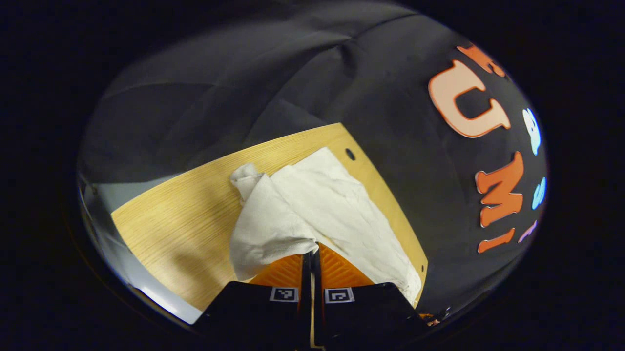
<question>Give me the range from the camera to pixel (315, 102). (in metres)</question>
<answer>0.558</answer>
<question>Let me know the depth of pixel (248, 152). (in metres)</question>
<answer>0.272</answer>
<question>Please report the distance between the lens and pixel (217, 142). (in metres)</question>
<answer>0.566</answer>
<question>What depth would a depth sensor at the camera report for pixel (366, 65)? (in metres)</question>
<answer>0.393</answer>
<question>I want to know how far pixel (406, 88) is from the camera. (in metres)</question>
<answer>0.390</answer>
